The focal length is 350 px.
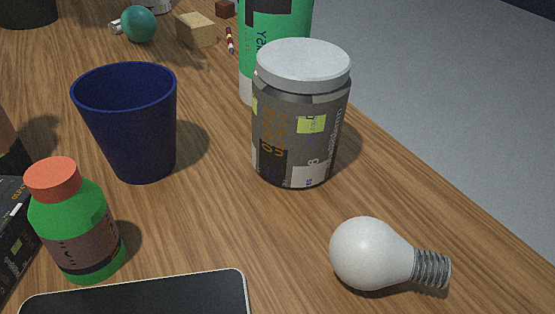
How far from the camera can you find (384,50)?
207.4 centimetres

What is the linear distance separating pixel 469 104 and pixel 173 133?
1666 mm

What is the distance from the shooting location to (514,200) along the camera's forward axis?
3.966 ft

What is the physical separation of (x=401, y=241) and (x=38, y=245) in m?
0.289

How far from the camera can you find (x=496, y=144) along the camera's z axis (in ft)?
4.730

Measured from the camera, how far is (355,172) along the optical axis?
1.243 feet

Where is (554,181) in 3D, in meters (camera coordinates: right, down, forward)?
(0.989, 0.088, 1.292)

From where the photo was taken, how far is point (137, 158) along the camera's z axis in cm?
31.9

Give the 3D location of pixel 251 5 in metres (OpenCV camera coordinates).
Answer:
(-0.028, -0.161, 0.381)

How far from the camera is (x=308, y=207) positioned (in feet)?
1.107

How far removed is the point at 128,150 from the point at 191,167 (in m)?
0.075

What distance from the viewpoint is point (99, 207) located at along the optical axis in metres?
0.239

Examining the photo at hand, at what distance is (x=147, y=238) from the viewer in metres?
0.301

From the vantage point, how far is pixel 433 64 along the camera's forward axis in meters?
1.964

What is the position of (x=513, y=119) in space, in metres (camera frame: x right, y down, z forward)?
(1.032, -0.163, 1.587)
